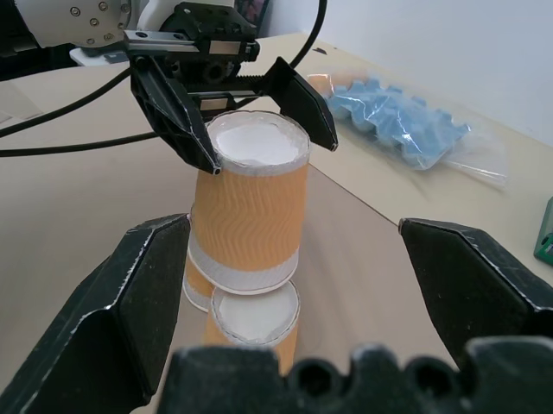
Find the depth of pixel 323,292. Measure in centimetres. 30.0 cm
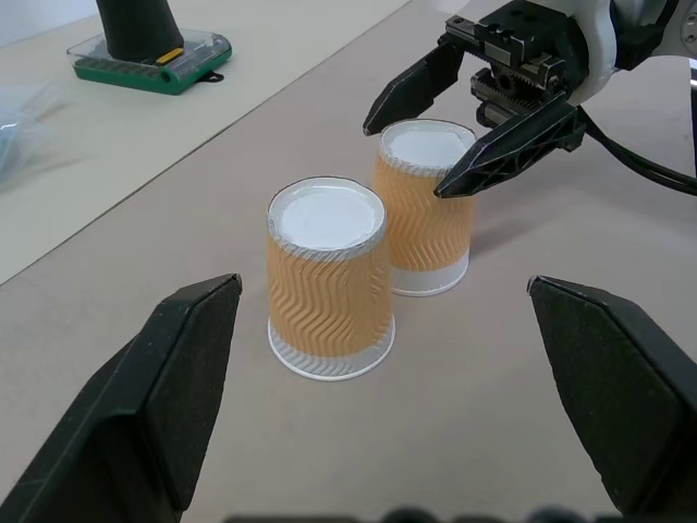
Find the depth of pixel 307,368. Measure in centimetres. 22.0 cm
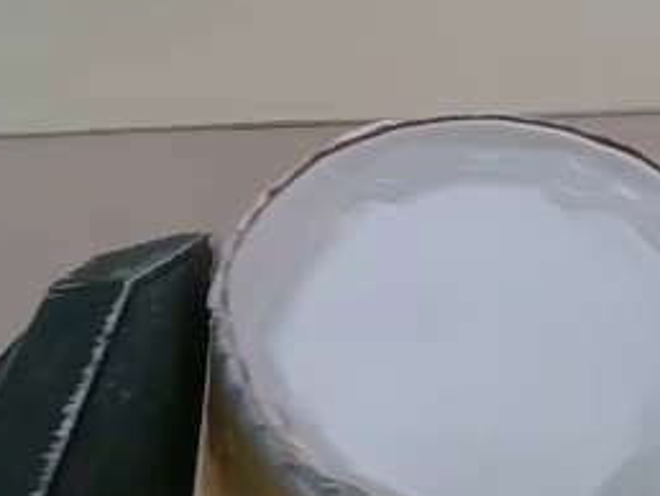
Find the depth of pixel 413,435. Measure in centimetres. 8.3 cm
